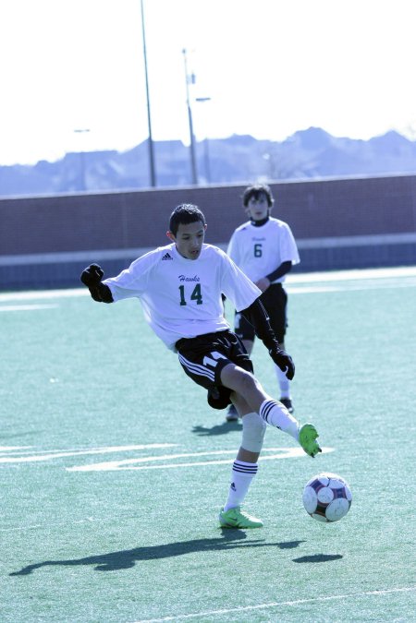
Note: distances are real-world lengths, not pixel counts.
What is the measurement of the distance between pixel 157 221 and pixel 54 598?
200ft

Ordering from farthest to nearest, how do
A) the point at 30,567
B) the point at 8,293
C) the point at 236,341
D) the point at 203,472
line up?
the point at 8,293, the point at 203,472, the point at 236,341, the point at 30,567

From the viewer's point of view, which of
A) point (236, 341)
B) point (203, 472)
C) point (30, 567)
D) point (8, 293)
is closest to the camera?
point (30, 567)

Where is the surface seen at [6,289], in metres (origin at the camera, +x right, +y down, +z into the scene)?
(-5.72, -0.63, 66.94)

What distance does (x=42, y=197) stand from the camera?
7062 centimetres

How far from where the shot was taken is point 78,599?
32.9 ft

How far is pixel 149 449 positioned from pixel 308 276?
44841 mm

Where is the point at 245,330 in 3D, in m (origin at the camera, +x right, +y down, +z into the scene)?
(0.35, 0.18, 21.70)

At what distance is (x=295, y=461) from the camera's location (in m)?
16.5

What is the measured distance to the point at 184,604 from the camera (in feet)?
31.9

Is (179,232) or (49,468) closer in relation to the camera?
(179,232)

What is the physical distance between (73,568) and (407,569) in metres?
1.65

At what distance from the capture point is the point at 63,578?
10758mm

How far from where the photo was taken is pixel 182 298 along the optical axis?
13.3m

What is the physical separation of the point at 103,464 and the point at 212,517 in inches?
150

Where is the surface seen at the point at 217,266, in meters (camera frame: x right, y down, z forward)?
(0.06, -0.26, 13.50)

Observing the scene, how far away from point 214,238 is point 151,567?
198ft

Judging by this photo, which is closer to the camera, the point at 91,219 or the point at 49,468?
the point at 49,468

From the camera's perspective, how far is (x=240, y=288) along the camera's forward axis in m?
13.5

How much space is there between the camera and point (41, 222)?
70750 mm

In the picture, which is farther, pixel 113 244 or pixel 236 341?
pixel 113 244

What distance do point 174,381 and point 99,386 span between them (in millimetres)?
904

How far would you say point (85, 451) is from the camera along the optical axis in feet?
59.3
